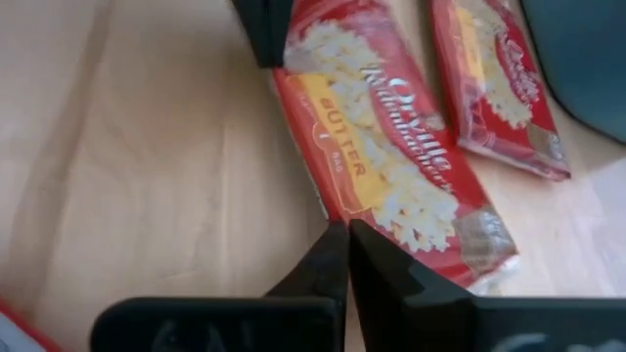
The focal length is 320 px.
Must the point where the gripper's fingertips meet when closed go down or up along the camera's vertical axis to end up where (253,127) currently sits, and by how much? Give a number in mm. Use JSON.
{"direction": "up", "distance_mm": 39}

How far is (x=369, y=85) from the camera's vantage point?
0.140 metres

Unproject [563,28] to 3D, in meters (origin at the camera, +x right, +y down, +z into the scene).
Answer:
(0.202, -0.120, 0.253)

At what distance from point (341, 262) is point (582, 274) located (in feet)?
0.653

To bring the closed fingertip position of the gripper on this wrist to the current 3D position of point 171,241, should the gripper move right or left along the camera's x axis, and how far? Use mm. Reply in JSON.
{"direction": "left", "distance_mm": 56}

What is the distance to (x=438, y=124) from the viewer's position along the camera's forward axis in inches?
6.02

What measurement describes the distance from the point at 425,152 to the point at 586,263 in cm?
14.8

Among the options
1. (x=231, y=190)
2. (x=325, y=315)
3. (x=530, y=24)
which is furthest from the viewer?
(x=530, y=24)

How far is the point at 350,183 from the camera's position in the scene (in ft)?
0.380

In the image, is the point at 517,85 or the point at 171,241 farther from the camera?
the point at 517,85

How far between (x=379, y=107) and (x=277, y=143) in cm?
4.7

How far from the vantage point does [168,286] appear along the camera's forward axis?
96mm

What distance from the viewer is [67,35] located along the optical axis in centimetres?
11.1

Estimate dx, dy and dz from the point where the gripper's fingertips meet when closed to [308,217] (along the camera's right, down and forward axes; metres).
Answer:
(-0.013, -0.003, 0.017)

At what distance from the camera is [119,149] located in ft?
0.345

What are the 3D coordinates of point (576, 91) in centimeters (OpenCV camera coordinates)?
(20.5, -6.7, 24.4)

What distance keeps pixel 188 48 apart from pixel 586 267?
25.5 cm

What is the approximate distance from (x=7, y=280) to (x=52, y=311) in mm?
14

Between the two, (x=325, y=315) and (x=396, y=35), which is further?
(x=396, y=35)

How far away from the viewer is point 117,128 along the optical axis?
0.107 meters

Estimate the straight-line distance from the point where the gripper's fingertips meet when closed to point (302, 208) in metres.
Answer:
0.023

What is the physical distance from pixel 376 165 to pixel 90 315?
4.06 inches

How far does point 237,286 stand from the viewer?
105mm

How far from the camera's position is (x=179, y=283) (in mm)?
98

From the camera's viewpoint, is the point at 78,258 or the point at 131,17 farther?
the point at 131,17

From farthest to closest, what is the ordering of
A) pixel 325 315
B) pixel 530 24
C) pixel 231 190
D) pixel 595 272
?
pixel 530 24, pixel 595 272, pixel 231 190, pixel 325 315

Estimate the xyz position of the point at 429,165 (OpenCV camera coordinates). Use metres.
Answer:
(0.050, -0.005, 0.138)
